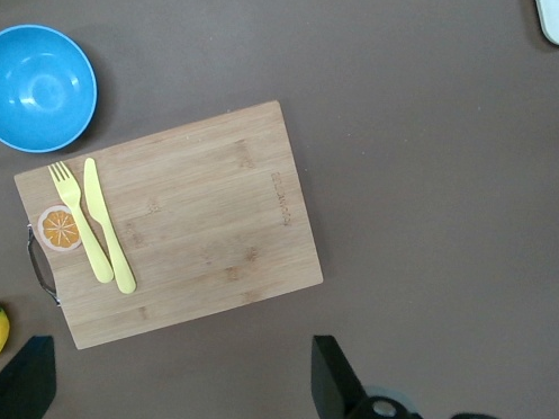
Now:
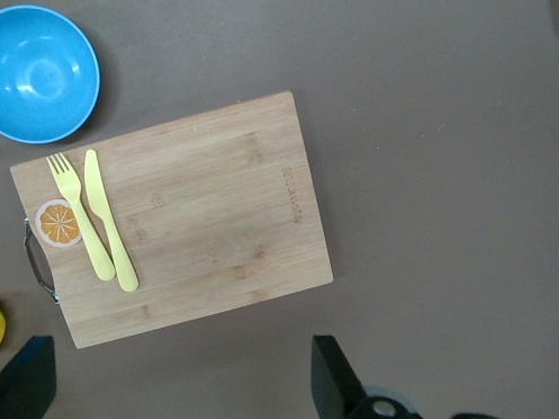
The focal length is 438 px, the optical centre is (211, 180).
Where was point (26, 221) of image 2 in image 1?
[29, 226]
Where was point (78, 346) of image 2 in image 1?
[78, 347]
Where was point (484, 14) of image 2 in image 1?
[460, 24]
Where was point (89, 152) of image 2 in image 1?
[88, 160]
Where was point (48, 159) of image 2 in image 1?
[50, 167]
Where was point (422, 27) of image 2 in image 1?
[401, 38]
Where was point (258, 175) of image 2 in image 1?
[248, 180]
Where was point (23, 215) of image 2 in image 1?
[26, 221]
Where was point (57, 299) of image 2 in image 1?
[59, 301]
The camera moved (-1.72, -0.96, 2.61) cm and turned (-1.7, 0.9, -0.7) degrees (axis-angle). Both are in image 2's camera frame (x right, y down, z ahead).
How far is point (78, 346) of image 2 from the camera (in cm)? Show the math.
Same point in image 1: (78, 347)
Lens distortion: small
Corrected for the turn = (78, 347) rotated by (1.7, -0.9, 0.7) degrees = (70, 331)
Shift in y = 331 - 346 = -15 px
Pixels from centre = 331 - 180 = 151 px
Depth = (focal length * move down - pixels from centre * move ahead) / shift = (438 * (-0.96) - 151 * 2.61) / (-15) = (-420.48 - 394.11) / (-15) = -814.59 / (-15) = 54.3 cm
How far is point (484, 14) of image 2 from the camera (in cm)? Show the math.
Same point in image 1: (460, 24)
Lens distortion: small
Corrected for the turn = (460, 24) rotated by (1.7, -0.9, 0.7) degrees = (456, 14)
Shift in x = 456 - 484 = -28 px
Pixels from centre = 456 - 211 = 245 px
Depth = (focal length * move right - pixels from centre * move ahead) / shift = (438 * (-1.72) - 245 * 2.61) / (-28) = (-753.36 - 639.45) / (-28) = -1392.81 / (-28) = 49.7 cm
